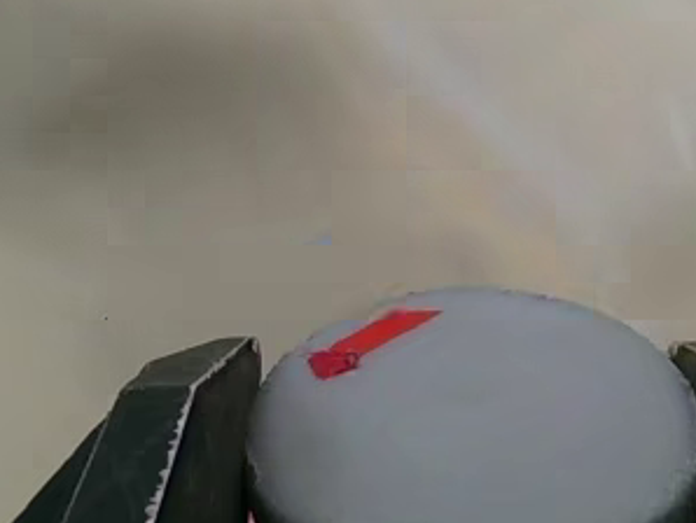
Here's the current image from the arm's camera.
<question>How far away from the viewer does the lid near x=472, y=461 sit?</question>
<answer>Approx. 86 millimeters</answer>
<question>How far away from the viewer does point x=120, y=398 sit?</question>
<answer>Approx. 78 millimeters</answer>
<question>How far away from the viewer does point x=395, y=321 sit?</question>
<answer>Approx. 107 millimeters</answer>
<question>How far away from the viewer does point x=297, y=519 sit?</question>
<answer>Approx. 82 millimeters</answer>
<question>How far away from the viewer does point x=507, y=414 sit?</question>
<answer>Approx. 91 millimeters</answer>
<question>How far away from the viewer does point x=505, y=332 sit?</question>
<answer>Approx. 103 millimeters</answer>
